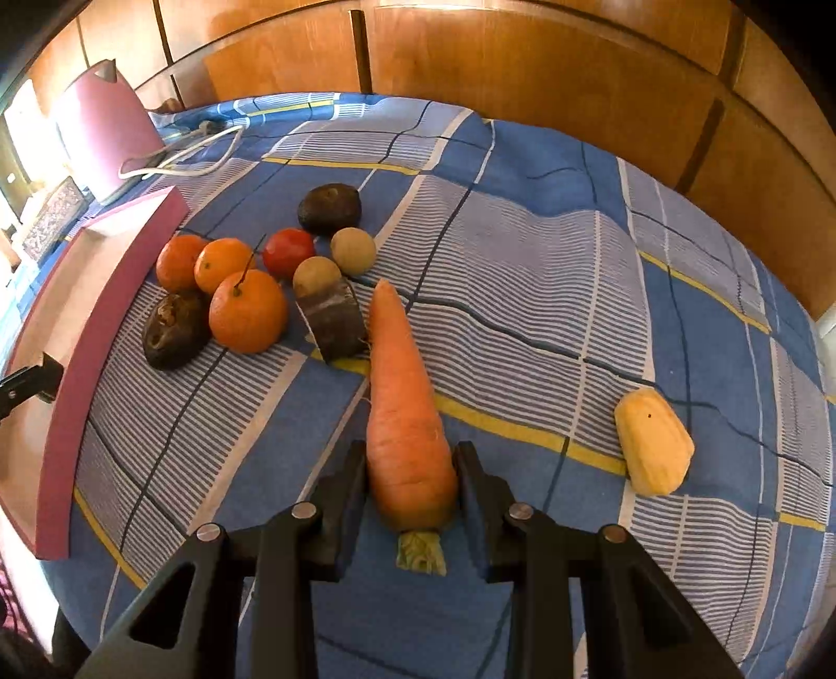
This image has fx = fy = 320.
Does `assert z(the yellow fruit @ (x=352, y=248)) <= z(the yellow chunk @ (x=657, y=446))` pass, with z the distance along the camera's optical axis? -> No
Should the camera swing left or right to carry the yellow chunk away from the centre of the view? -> Left
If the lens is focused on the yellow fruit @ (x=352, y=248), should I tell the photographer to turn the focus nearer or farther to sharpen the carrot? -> Nearer
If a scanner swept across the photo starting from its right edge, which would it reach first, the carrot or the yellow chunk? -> The yellow chunk
